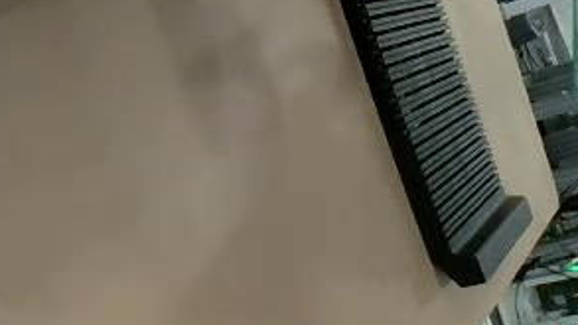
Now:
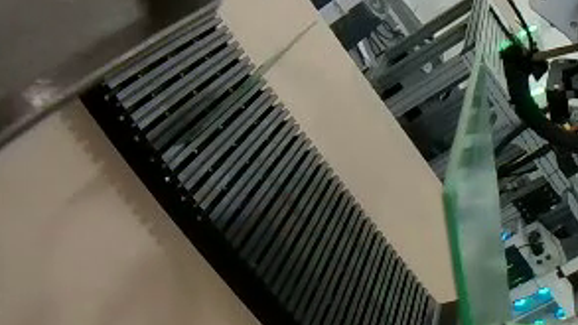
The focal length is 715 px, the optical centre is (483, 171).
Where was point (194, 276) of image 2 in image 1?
[351, 69]
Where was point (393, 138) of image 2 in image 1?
[514, 81]
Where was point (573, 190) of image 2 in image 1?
out of view
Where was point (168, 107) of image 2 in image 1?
out of view
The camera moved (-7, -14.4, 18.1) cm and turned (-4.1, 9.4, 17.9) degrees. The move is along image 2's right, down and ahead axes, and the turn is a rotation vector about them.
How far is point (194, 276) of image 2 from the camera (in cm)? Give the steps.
Match in image 1: (351, 69)
Lens distortion: too large to triangulate
Depth by eye ~ 41.3 cm
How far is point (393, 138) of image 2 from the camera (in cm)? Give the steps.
Match in image 1: (514, 81)
Lens distortion: small
Without the rotation = (514, 81) rotated by (4.1, -9.4, -17.9) degrees = (360, 41)
Disparity in y = 41 - 138 = -97 px
Pixels from centre = 41 - 171 = -130 px
Depth = (focal length * move down - pixels from centre * move ahead) / disparity = (715 * (-14.4) - (-130) * 18.1) / (-97) = (-10296 - (-2353)) / (-97) = -7943 / (-97) = 81.9 cm
